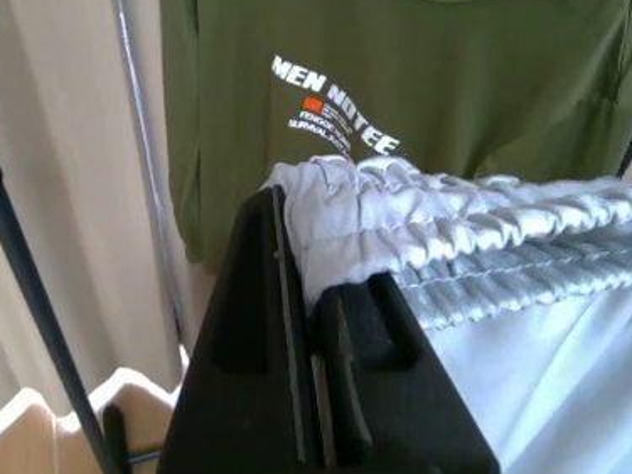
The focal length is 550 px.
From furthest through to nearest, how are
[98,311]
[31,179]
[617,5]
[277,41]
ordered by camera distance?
[98,311]
[31,179]
[277,41]
[617,5]

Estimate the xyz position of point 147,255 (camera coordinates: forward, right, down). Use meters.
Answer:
(0.801, -0.253, 0.027)

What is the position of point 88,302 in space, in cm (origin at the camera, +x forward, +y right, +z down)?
(89.9, -38.7, 11.1)

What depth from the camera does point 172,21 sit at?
1.772 feet

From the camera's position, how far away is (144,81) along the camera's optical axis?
2.028ft

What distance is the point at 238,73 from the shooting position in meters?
0.54

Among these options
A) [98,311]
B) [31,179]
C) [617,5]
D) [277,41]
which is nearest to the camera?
[617,5]

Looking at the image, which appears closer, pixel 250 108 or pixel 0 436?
pixel 250 108

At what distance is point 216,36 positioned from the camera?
524mm

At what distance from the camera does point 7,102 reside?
60.6 centimetres

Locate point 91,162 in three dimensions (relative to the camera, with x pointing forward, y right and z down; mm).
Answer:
(694, -296, -98)

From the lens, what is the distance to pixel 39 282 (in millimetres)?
516

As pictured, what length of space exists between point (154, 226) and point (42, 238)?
0.17 metres

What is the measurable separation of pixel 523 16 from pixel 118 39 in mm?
414

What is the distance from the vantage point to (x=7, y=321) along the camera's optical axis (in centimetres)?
87.5

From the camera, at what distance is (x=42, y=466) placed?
971 millimetres

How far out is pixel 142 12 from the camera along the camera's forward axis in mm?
564

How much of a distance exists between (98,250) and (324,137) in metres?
0.46

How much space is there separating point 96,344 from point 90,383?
113mm

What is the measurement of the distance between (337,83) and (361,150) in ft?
0.21

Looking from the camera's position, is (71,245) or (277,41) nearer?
(277,41)

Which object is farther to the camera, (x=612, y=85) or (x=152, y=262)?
(x=152, y=262)

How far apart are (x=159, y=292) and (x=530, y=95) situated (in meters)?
0.65
